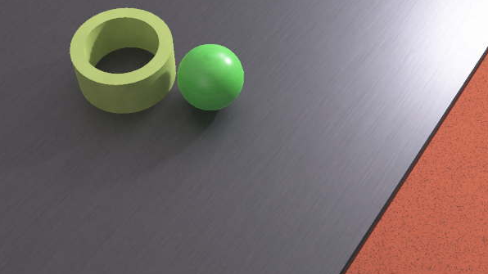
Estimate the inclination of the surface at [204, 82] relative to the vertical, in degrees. 42
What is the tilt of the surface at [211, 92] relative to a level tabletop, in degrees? 64
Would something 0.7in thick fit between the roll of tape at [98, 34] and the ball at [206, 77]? No.
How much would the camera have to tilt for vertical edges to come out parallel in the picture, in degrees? 57
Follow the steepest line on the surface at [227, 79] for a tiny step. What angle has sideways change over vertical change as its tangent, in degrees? 39
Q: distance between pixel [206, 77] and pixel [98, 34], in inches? 5.6
